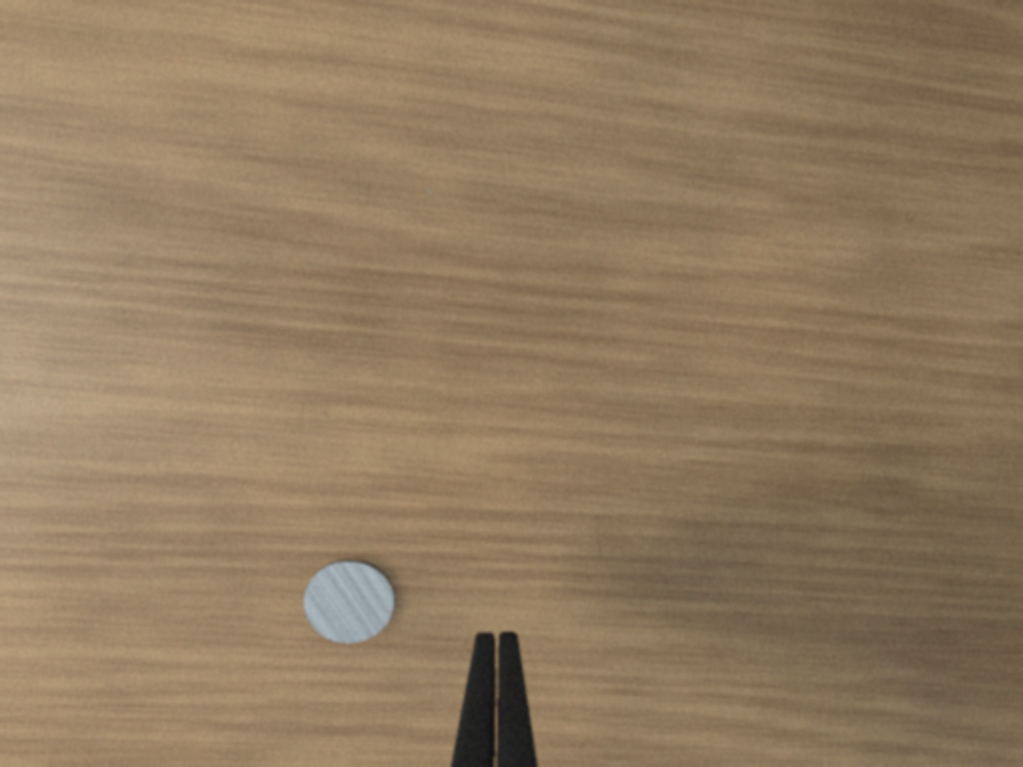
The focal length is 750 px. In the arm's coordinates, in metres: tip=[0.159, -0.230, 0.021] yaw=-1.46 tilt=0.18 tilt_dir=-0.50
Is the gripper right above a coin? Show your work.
Coin: at (349, 600)
Spot straight below the gripper: (484, 576)
Error right in the picture: about -0.033 m
Error up in the picture: about -0.003 m
Picture right, in the arm's axes = (cos(yaw), sin(yaw)) = (cos(-1.46), sin(-1.46)) = (0.111, -0.994)
Picture up, in the arm's axes = (-sin(yaw), cos(yaw)) = (0.994, 0.111)
Move = error right * picture right + error up * picture up = -0.033 * (0.111, -0.994) + (-0.003) * (0.994, 0.111) = (-0.007, 0.032) m
New position = tip + move = (0.159, -0.230) + (-0.007, 0.032) = (0.152, -0.198) m
Length of the move = sqrt((-0.007)^2 + 0.032^2) = 0.033 m
Lined up (within 0.02 m)? 0.033 >= 0.02, so no
